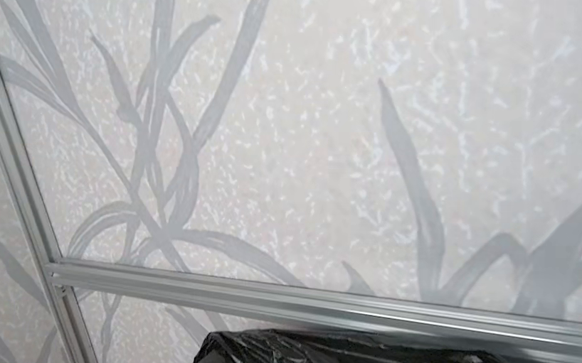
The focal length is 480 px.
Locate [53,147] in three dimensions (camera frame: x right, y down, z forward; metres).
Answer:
(-0.341, -0.043, 0.670)

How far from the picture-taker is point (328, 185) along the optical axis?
0.485 m

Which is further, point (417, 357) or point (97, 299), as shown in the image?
point (97, 299)

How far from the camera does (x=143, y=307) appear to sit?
0.687 metres

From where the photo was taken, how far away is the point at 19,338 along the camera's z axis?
70.0 centimetres

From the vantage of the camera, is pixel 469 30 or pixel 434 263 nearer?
pixel 469 30

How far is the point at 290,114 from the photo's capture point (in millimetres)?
484

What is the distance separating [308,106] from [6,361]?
60.2 cm

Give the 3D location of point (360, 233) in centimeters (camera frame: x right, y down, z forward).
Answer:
(6.6, 5.2, 48.3)

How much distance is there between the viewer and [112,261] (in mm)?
683

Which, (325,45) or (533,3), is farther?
(325,45)

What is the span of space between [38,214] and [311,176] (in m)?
0.476

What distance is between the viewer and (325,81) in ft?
1.504

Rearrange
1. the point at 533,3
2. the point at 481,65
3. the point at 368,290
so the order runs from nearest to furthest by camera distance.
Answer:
1. the point at 533,3
2. the point at 481,65
3. the point at 368,290

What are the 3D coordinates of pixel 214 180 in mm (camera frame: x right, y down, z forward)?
(-91, 3, 553)

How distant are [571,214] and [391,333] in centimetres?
17.6

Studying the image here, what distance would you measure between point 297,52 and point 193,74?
125mm

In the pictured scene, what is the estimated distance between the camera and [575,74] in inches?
14.57

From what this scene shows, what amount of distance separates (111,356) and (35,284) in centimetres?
17.0

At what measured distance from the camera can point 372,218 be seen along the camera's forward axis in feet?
1.550

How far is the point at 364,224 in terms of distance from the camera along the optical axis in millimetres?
479

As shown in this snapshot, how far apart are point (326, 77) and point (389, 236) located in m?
0.150

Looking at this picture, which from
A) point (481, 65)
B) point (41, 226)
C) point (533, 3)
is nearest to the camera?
point (533, 3)
